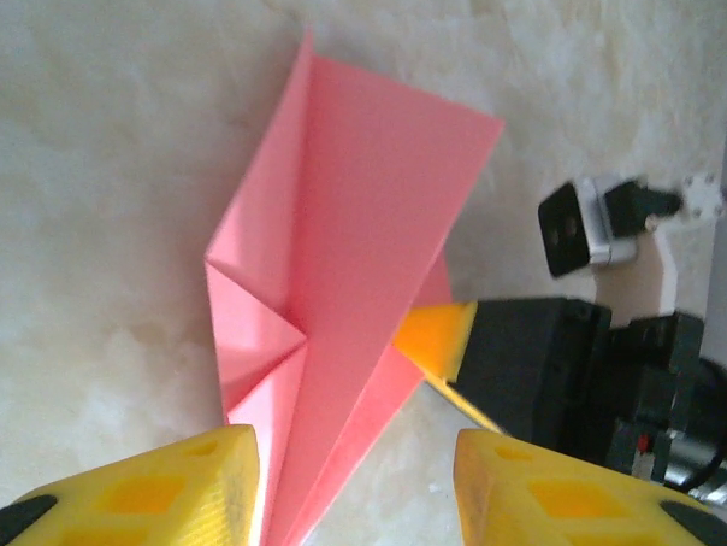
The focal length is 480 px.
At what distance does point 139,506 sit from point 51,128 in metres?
0.105

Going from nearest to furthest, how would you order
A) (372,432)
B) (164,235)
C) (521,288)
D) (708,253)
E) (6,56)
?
(6,56), (164,235), (372,432), (521,288), (708,253)

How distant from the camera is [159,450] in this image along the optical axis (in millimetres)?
78

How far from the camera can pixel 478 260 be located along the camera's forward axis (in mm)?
258

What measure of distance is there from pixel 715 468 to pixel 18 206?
0.813 ft

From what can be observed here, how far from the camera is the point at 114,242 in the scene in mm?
138

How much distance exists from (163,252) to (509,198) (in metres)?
0.197

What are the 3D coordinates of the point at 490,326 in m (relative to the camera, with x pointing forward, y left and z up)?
(0.182, -0.049, -0.020)

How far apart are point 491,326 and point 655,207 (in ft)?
0.288

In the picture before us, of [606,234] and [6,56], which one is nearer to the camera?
[6,56]

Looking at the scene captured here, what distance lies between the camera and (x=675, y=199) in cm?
19.9

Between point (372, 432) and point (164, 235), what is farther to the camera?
point (372, 432)

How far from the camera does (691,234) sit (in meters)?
0.512

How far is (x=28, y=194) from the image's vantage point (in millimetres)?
123

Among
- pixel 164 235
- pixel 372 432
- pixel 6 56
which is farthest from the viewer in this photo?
pixel 372 432

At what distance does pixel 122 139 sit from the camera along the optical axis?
137 millimetres

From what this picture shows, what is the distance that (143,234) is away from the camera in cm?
14.3

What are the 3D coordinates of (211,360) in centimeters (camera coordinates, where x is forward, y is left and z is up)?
(16.0, 5.2, -3.0)

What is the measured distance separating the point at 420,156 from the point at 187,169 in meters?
0.074

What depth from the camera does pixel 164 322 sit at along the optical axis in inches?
5.85

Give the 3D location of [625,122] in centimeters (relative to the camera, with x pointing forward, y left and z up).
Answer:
(37.5, -20.6, 11.8)

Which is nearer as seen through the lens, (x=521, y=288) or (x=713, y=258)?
(x=521, y=288)

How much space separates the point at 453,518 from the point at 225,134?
227 mm
